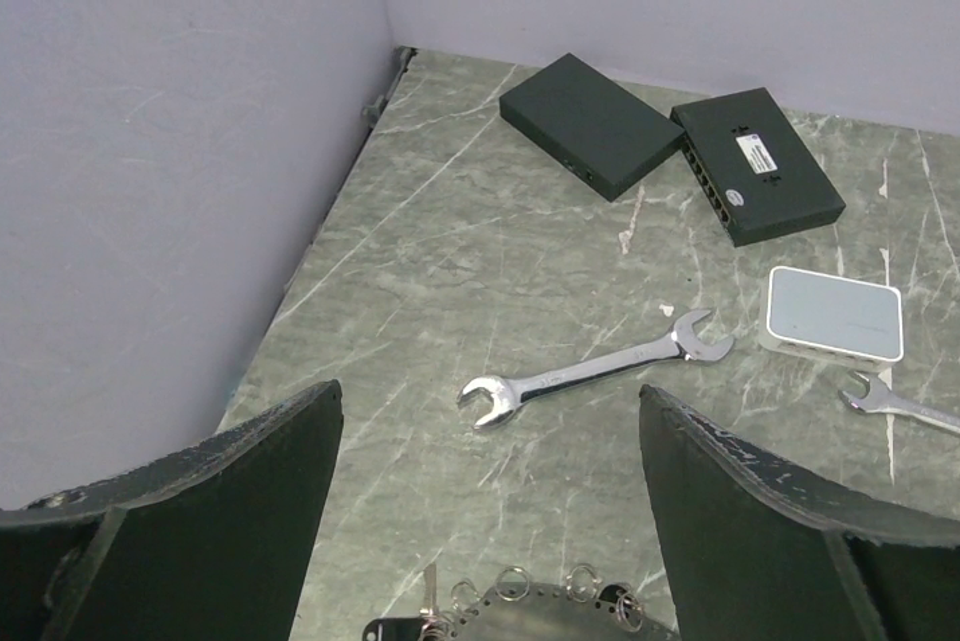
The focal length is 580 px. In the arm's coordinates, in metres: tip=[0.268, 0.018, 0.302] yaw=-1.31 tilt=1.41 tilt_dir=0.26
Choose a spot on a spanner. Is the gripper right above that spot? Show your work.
Spanner: at (678, 346)
Spot straight below the gripper: (506, 559)
Gap right in the picture ≈ 0.136 m
Gap up in the picture ≈ 0.160 m
Picture right, in the arm's axes = (cos(yaw), sin(yaw)) = (cos(-1.31), sin(-1.31)) = (0.258, -0.966)
Picture up, in the arm's axes = (-sin(yaw), cos(yaw)) = (0.966, 0.258)
Move = gap right · picture right + gap up · picture up = 0.136 · (0.258, -0.966) + 0.160 · (0.966, 0.258) = (0.190, -0.090) m
New position = tip + move = (0.268, 0.018) + (0.190, -0.090) = (0.458, -0.072) m
Distance to move = √(0.190² + (-0.090)²) = 0.210 m
Lined up (within 0.02 m)? 0.210 ≥ 0.02, so no
